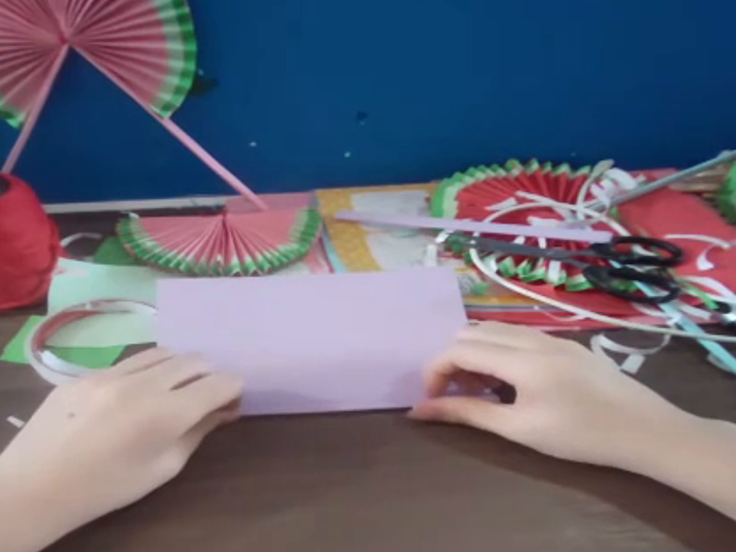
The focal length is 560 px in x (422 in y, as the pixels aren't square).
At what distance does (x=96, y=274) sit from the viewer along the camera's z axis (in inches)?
13.89

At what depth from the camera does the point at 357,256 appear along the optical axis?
40.1 centimetres

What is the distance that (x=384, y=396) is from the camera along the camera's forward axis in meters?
0.296

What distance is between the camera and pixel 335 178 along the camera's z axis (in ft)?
2.605

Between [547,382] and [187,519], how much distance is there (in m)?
0.175

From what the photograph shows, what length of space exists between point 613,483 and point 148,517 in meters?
0.212

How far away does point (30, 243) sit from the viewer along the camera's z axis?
306mm

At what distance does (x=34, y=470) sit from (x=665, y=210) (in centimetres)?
45.3

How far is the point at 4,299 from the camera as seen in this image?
31.1 centimetres

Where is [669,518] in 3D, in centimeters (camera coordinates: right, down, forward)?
(13.1, 14.0, 24.6)

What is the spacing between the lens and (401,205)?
45.6 centimetres

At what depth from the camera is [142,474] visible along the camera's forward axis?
0.652 ft

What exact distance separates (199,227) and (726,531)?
0.363 metres

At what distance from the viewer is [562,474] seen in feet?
0.849

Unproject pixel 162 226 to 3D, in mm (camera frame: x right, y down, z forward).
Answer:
(-145, -46, 398)

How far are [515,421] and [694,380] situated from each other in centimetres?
12.8

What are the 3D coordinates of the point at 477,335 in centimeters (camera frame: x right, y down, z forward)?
(5.0, 3.8, 27.6)
